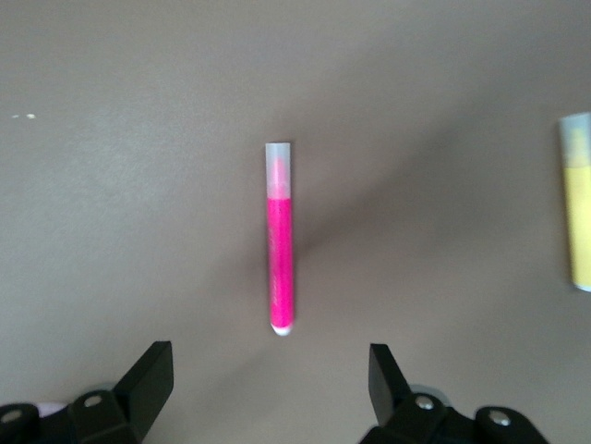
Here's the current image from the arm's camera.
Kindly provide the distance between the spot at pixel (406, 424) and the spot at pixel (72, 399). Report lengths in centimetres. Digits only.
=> 27.4
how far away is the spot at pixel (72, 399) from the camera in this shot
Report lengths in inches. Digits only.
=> 10.5
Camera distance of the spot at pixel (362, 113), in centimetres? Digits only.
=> 23.3
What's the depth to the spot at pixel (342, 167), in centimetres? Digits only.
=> 24.1
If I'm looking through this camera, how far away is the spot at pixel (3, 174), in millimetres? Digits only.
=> 227
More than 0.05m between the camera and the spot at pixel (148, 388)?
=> yes
